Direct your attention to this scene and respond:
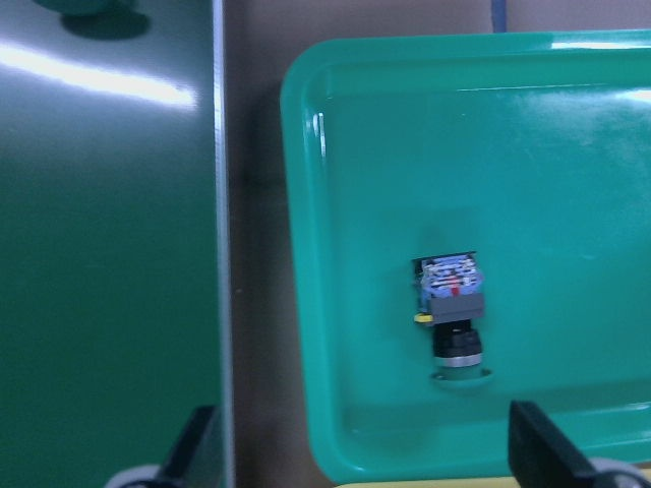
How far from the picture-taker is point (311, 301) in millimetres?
265

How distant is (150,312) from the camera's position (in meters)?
0.215

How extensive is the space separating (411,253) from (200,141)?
0.145 meters

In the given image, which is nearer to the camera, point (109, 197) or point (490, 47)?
point (109, 197)

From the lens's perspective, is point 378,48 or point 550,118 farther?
point 550,118

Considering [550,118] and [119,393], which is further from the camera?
[550,118]

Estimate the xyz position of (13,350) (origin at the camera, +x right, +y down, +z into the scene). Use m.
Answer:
(-0.143, 0.049, 0.210)

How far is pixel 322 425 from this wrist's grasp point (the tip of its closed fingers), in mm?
115

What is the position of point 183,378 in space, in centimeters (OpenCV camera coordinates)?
(-6.8, 6.3, 21.5)

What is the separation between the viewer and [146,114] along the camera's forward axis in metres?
0.217

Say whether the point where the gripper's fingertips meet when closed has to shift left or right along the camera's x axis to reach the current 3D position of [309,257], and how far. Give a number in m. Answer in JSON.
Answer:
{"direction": "left", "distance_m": 0.023}

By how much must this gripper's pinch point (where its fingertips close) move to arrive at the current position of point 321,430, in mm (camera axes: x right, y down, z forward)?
(-16, 47, 105)

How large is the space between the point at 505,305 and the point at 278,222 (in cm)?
15.2

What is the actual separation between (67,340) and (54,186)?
70 mm

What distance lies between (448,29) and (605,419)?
26.6 cm

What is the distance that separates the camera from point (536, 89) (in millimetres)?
300

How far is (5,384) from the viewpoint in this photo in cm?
20.9

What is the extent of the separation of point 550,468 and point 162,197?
0.598 feet

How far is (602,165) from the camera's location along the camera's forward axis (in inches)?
11.90

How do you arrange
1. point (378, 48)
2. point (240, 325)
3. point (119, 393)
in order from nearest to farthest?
1. point (119, 393)
2. point (378, 48)
3. point (240, 325)

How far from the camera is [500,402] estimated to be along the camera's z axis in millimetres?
295

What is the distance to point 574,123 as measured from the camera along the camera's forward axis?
11.87 inches

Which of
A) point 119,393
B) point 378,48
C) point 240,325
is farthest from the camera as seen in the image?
point 240,325

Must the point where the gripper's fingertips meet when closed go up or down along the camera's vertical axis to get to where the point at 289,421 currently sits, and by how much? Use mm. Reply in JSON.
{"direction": "down", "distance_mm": 51}

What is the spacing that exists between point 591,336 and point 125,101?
301 mm

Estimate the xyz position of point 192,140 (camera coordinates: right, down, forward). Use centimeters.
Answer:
(-6.4, -4.6, 21.7)

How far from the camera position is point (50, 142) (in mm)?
214
